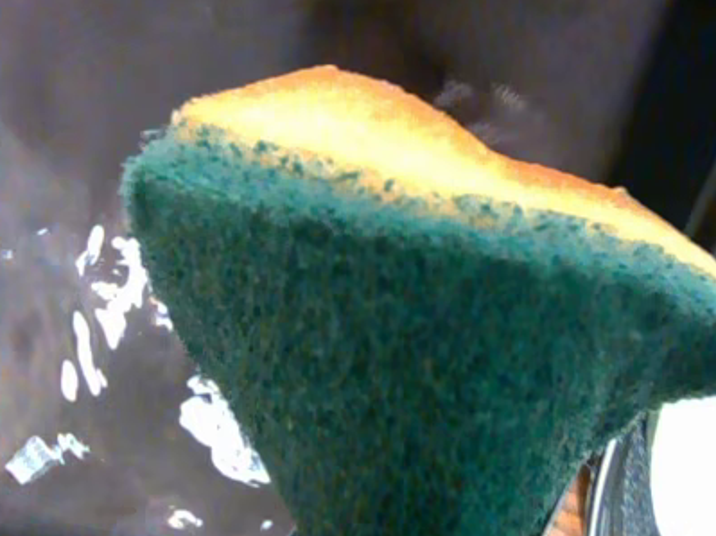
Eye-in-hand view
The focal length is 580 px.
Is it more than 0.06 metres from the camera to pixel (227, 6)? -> Yep
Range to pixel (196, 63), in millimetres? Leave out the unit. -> 153
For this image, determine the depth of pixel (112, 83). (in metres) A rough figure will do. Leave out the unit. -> 0.16
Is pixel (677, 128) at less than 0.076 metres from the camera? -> Nope
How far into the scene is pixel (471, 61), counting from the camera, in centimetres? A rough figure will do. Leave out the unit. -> 15
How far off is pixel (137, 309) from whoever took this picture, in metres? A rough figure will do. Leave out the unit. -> 0.18
